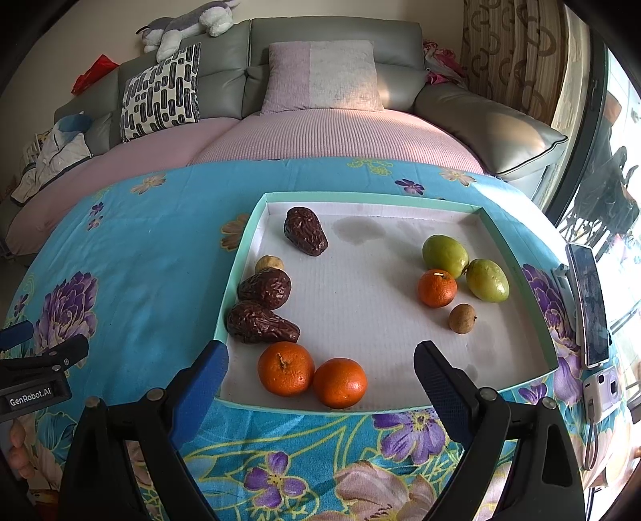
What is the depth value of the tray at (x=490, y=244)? approximately 25.2 cm
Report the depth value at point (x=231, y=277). approximately 19.7 cm
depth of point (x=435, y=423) approximately 14.4 cm
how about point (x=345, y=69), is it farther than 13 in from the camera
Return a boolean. true
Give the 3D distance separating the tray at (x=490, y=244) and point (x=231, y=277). approximately 29.7 cm
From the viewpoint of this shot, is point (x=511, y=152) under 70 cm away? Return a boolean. true
